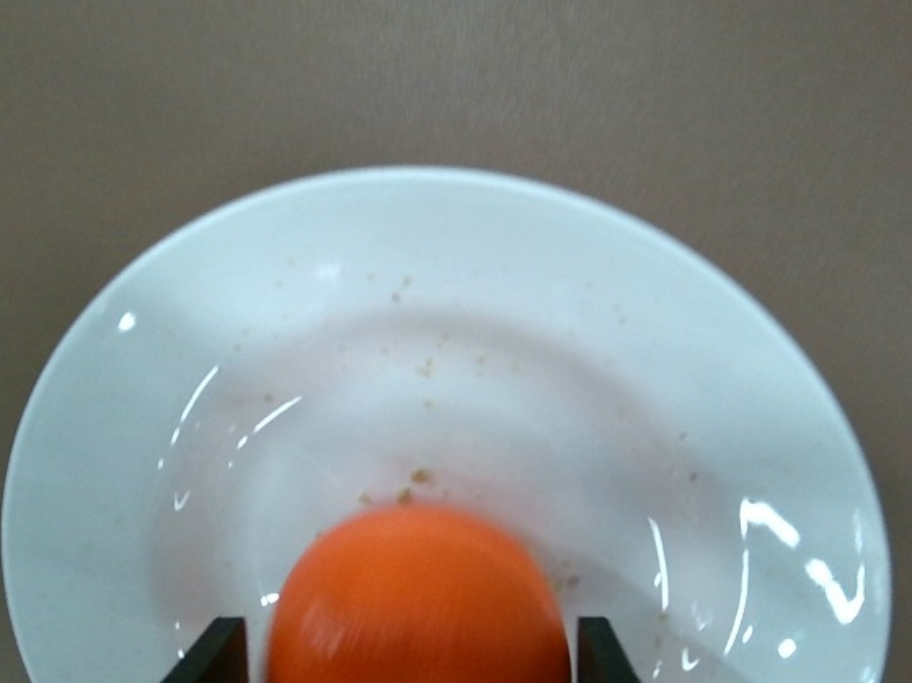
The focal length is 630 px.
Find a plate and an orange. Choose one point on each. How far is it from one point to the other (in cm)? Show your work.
Plate: at (491, 343), depth ≈ 16.8 cm
Orange: at (420, 659), depth ≈ 12.4 cm
Offset across the image ≈ 6.8 cm
Depth offset = 16.8 - 12.4 = 4.4 cm
Distance = sqrt(offset across the image^2 + depth offset^2) = sqrt(6.8^2 + 4.4^2) = 8.1 cm
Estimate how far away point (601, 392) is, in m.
0.17
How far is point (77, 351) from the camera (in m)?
0.16
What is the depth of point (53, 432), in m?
0.17
